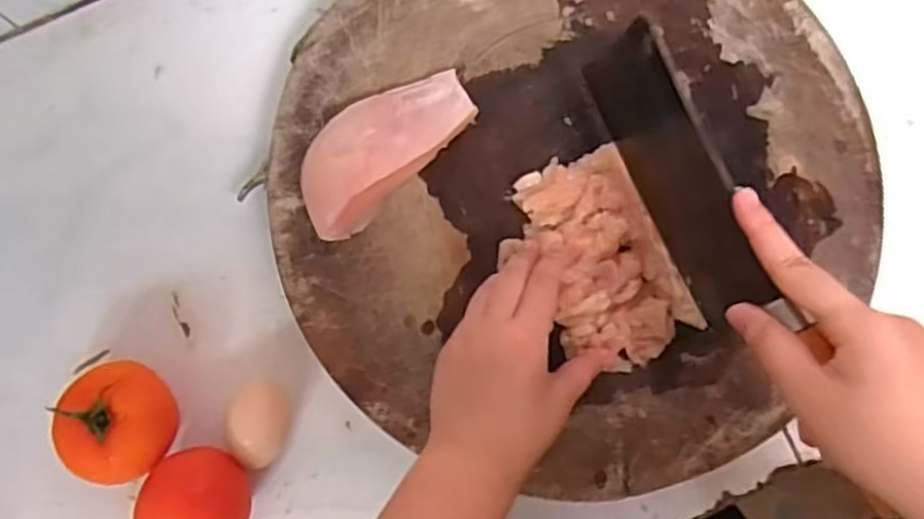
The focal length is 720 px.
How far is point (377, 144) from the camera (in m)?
0.440
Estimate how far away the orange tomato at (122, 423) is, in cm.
46.1
